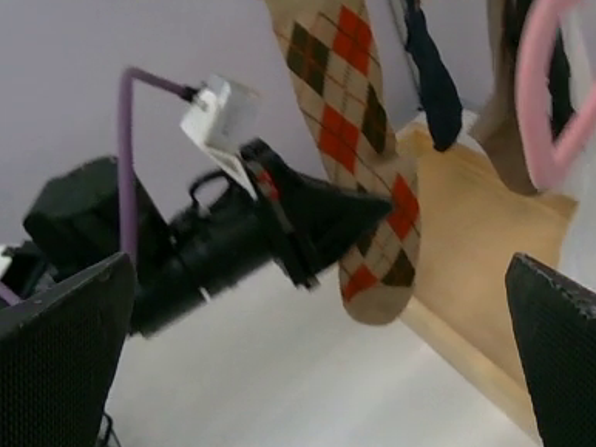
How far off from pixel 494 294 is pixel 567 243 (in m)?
0.396

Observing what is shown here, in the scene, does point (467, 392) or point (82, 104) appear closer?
point (467, 392)

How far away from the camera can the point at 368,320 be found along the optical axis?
1.669 ft

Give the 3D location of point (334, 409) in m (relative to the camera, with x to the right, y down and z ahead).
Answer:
(0.041, 0.203, 0.678)

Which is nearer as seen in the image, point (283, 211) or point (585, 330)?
point (585, 330)

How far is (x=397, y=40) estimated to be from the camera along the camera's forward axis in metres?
1.027

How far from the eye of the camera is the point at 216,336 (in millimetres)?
826

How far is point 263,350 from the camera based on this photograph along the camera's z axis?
777 mm

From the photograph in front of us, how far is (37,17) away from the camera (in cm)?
73.0

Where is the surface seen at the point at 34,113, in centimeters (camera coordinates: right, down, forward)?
(-33.3, -13.9, 77.5)

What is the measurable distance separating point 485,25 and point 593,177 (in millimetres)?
657

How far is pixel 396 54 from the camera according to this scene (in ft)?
3.411

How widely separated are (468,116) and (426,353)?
0.447m

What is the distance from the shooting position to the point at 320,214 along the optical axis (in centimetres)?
43.5

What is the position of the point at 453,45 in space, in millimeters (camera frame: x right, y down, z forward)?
(253, -290, 958)

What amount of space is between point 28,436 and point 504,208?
75.0 centimetres

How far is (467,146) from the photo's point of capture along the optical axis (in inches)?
32.29

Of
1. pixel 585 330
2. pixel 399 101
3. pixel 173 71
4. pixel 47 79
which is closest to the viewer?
pixel 585 330

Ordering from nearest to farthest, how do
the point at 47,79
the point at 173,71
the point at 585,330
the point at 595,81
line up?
1. the point at 585,330
2. the point at 595,81
3. the point at 47,79
4. the point at 173,71

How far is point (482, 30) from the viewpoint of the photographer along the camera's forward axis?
0.878m

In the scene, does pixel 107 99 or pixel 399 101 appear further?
pixel 399 101

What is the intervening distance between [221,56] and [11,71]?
10.91 inches

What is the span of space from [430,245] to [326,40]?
0.440 metres
